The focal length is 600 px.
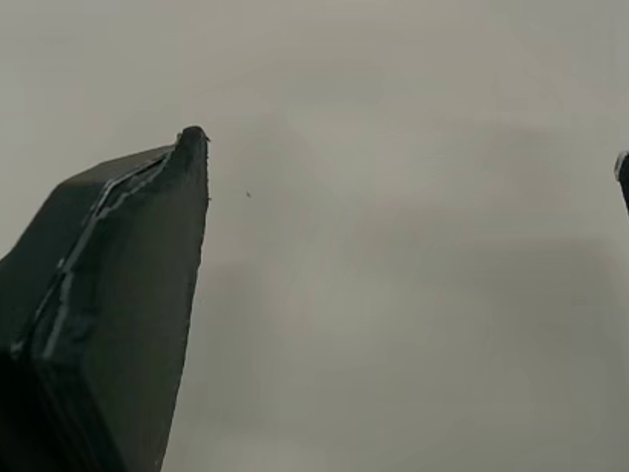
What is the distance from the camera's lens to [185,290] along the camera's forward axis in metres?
0.089

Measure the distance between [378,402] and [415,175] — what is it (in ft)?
0.141

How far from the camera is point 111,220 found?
0.221ft

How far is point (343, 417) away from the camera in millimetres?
102

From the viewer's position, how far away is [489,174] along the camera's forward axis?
0.116m

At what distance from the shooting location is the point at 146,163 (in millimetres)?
81

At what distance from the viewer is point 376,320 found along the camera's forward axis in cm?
10.8

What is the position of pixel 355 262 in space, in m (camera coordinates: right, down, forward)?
(0.008, 0.005, 0.113)

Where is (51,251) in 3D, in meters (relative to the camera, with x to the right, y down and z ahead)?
(-0.027, 0.001, 0.064)

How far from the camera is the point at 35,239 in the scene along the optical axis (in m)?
0.066

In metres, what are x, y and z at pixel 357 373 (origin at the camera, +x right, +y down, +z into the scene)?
(0.008, 0.023, 0.105)

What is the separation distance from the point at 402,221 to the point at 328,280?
0.018 m

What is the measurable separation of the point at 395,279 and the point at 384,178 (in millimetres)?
21

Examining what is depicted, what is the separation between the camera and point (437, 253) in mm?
110

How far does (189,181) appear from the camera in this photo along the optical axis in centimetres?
9.0

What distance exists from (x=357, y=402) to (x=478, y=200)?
0.145 feet

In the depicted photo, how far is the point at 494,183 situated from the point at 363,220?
0.089 feet
